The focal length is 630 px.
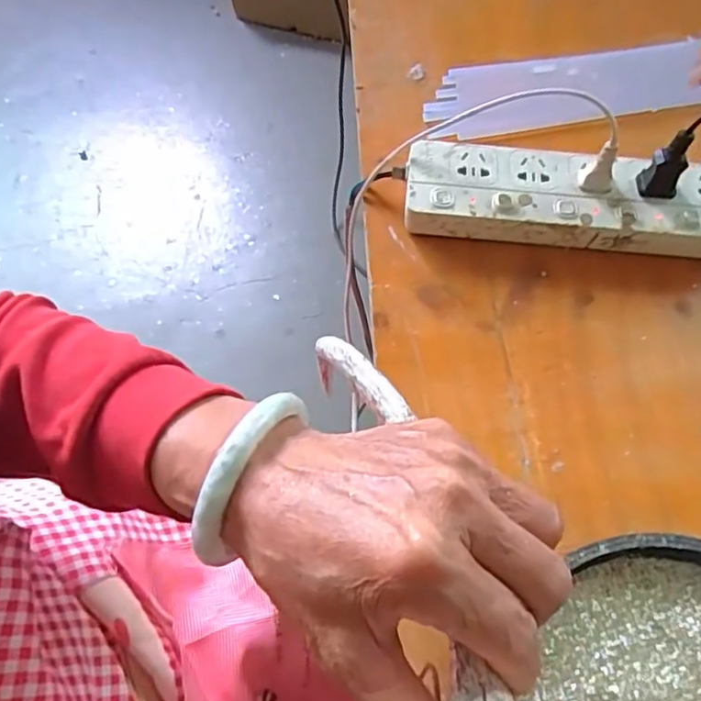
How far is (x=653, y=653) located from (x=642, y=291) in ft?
0.787

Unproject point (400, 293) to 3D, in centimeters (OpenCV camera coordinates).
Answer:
(3.6, -4.2, 45.0)

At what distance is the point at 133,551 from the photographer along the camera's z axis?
0.412 m

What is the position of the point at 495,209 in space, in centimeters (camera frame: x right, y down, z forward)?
(10.4, -10.2, 44.2)

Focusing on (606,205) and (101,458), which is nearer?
(101,458)

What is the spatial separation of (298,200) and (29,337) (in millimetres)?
985

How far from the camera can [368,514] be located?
203 mm

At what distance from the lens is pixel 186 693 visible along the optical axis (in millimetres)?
367

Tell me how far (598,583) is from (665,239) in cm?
24.6

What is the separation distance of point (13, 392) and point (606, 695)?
331 millimetres

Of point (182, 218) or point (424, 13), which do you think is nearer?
point (424, 13)

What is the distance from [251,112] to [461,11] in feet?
2.956

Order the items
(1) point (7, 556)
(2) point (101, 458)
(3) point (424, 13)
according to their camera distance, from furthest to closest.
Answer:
(3) point (424, 13)
(1) point (7, 556)
(2) point (101, 458)

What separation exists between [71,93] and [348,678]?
1.576 m

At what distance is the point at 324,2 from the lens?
1.425 m

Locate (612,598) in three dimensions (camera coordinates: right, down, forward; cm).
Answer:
(15.1, 14.2, 36.2)

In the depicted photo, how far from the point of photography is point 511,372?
42.3 cm

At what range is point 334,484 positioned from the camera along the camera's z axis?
0.216 metres

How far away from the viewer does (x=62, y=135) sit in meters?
1.297

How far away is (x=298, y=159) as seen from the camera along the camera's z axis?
1.289m

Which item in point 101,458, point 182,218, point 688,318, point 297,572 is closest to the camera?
point 297,572

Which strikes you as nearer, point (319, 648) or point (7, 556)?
point (319, 648)

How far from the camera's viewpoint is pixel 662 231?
44.1cm
